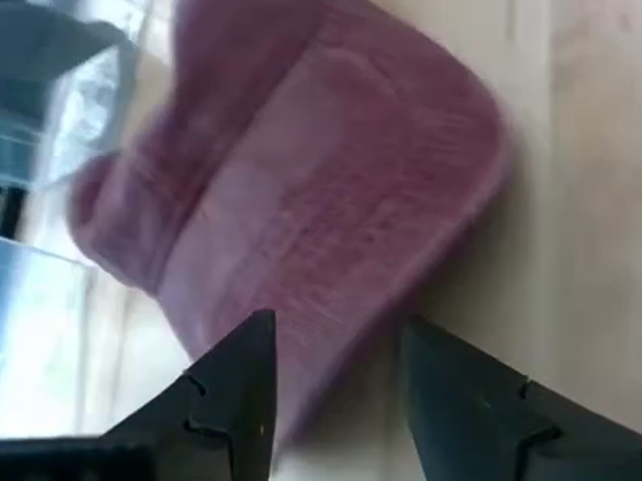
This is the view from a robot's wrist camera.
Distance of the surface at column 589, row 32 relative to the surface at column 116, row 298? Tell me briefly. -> Approximately 29.3 centimeters.
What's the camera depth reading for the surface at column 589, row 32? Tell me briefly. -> Estimated at 16.1 centimeters.
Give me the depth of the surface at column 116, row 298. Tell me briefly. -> Looks like 33.3 centimeters.
